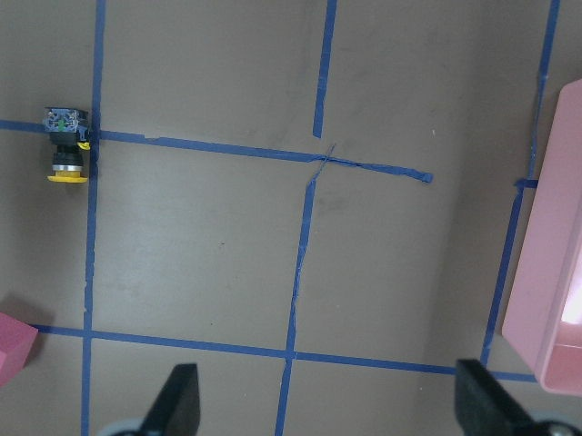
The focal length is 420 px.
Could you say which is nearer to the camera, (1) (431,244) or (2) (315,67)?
(2) (315,67)

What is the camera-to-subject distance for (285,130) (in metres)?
0.462

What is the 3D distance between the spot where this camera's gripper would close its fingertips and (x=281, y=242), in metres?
0.325

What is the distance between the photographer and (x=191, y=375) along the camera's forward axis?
0.136m

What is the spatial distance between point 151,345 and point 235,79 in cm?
32.4

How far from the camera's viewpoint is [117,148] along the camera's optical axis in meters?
0.465

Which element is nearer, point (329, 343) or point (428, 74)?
point (428, 74)

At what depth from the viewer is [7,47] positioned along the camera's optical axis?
446 mm

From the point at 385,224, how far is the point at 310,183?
9.8cm

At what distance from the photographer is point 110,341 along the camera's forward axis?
0.502 m

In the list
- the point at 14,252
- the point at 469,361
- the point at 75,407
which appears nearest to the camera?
the point at 469,361

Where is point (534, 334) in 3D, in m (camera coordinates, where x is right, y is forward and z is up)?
(0.249, 0.432, -0.119)

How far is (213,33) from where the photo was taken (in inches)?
17.51

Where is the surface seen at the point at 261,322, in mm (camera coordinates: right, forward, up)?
(-36, 499, -123)

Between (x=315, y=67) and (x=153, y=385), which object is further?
(x=153, y=385)

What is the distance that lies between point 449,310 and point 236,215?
10.75 inches

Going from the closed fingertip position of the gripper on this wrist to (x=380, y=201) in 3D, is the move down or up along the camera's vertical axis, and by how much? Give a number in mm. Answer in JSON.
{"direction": "up", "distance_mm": 78}

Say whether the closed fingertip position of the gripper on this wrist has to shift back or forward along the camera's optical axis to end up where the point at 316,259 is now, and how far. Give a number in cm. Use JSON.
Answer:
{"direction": "forward", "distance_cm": 32.6}

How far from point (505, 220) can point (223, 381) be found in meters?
0.382

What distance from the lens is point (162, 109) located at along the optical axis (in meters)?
0.458

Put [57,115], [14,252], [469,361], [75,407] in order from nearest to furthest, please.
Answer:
[469,361] < [57,115] < [14,252] < [75,407]

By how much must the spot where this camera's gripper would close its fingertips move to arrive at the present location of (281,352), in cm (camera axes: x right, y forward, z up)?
(-2.5, 34.5, -10.2)

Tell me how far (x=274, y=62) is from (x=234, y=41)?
0.155 ft

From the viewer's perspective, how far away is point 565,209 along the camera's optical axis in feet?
1.362

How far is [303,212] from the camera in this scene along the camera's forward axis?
47.7 cm

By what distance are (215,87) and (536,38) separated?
0.347 meters

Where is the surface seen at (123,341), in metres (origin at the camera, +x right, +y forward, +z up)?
(-0.201, 0.502, -0.145)
